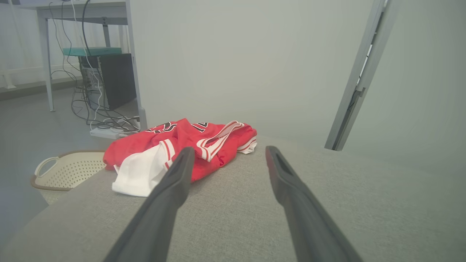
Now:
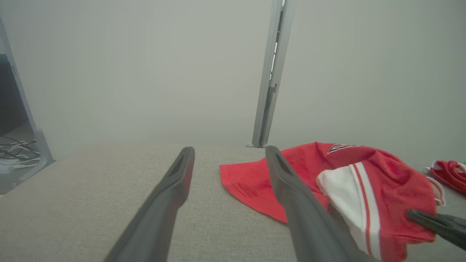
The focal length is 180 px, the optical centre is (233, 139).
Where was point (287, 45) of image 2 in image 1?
[384, 48]
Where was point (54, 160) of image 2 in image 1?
hidden
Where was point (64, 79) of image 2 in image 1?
[170, 70]
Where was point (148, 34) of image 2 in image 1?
[243, 34]
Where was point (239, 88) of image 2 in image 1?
[320, 89]
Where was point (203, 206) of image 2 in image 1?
hidden
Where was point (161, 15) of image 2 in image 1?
[257, 17]
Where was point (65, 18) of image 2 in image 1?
[179, 20]
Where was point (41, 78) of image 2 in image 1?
[154, 68]
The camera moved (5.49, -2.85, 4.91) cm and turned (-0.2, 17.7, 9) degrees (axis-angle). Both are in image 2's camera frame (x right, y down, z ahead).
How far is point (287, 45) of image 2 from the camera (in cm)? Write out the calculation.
In image 1: (384, 48)
Lens distortion: too large to triangulate
Depth ≈ 61.9 cm
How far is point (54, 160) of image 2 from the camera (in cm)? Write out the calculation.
In image 1: hidden, so can't triangulate
Depth ≈ 76.8 cm
